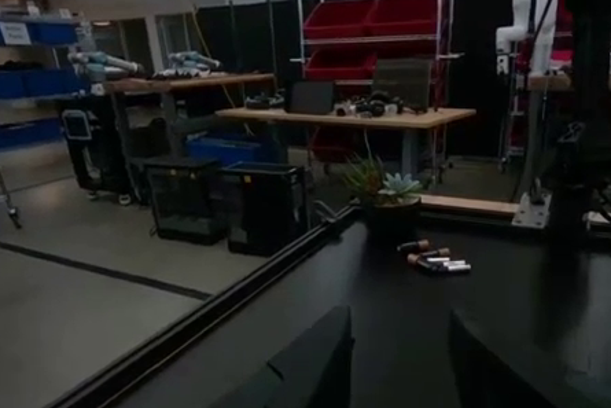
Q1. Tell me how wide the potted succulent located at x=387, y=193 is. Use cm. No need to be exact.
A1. 11 centimetres

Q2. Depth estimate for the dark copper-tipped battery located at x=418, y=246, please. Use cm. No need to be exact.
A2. 67 centimetres

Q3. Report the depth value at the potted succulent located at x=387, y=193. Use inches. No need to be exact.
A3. 27 inches

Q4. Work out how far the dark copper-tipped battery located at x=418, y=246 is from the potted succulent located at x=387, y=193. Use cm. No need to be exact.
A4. 9 centimetres

